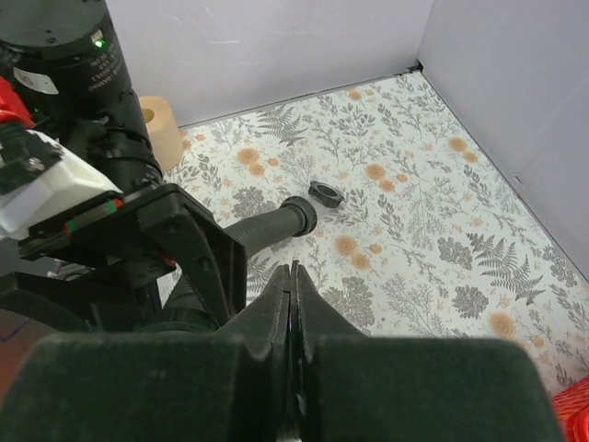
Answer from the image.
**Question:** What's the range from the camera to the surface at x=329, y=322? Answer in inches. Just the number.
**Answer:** 3

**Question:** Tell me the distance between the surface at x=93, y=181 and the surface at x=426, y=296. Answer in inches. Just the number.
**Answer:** 22

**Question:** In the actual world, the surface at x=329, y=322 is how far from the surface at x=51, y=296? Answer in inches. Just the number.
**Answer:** 7

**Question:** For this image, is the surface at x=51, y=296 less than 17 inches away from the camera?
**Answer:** Yes.

